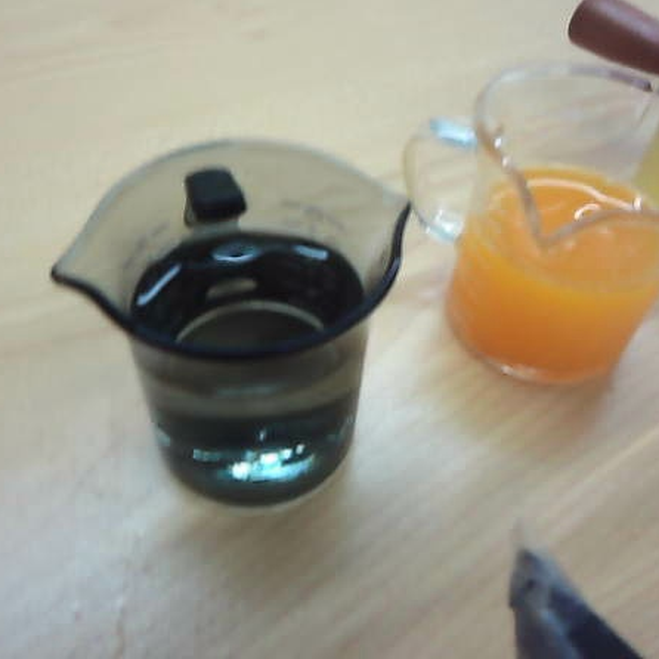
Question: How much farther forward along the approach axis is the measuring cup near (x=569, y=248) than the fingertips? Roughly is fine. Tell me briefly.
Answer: Roughly 3 in ahead of the tips.

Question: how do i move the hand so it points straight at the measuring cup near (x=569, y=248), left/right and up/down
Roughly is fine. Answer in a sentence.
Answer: You'd go 3 in to the right and 1 in up.

